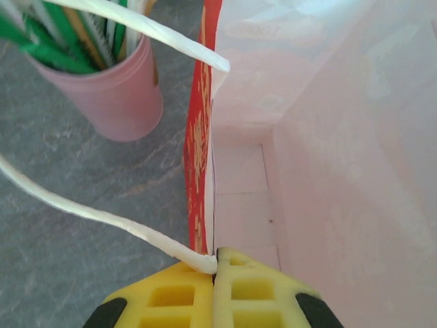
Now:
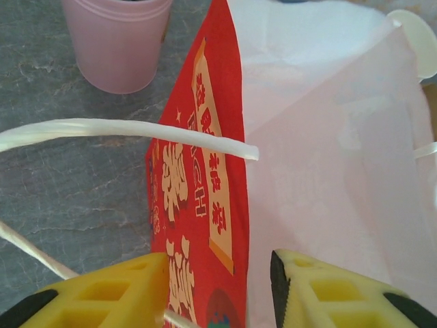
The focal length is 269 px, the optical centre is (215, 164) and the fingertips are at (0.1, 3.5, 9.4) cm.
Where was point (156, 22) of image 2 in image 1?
[143, 73]
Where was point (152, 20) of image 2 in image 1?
[139, 72]
